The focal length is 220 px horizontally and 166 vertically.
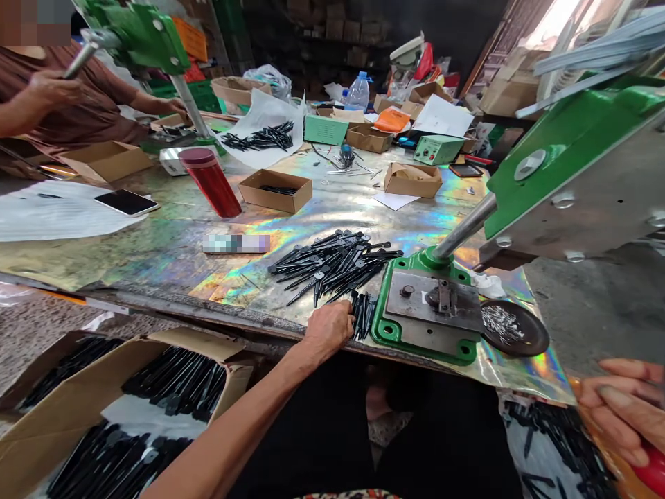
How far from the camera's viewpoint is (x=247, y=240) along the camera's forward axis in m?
0.490

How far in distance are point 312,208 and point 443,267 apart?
371mm

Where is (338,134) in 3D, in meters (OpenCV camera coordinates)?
(0.026, -0.590, 0.846)

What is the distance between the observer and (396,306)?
345mm

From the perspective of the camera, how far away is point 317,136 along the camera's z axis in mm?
863

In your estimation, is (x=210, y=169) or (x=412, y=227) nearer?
(x=210, y=169)

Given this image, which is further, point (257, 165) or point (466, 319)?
point (257, 165)

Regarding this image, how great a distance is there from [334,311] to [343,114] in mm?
1093

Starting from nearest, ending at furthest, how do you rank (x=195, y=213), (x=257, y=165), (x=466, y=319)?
(x=466, y=319), (x=195, y=213), (x=257, y=165)

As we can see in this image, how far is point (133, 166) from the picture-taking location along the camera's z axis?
2.143 ft

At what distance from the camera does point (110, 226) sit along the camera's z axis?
1.645ft

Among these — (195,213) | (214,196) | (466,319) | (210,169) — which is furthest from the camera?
(195,213)

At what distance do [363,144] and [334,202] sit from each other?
44.3cm

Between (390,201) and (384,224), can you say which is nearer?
(384,224)

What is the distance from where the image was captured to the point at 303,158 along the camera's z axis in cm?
80.1

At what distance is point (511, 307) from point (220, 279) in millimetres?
554

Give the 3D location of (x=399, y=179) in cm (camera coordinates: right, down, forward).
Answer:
(19.4, -26.8, 62.3)

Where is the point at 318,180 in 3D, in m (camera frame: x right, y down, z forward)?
(-0.045, -0.292, 0.696)

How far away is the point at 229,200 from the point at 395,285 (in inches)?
17.49

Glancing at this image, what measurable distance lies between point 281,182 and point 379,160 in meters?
0.442

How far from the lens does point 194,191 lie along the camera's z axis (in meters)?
0.620

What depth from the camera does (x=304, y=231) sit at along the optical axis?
20.44 inches

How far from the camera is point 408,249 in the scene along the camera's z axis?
49.8cm
